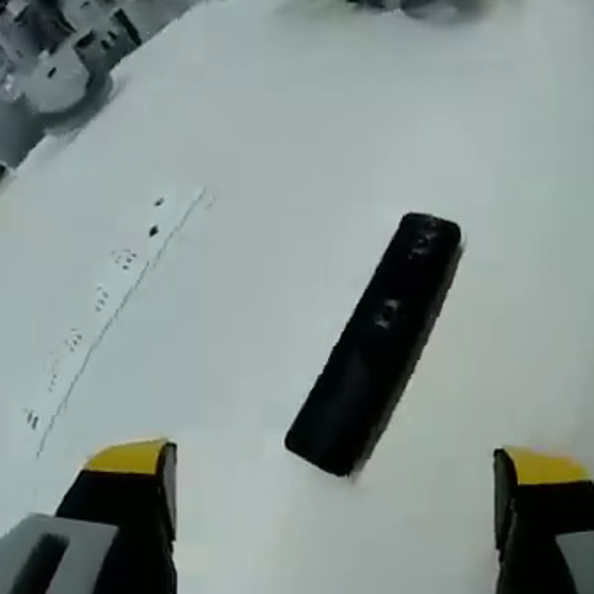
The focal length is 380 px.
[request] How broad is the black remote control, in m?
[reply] 0.042 m.
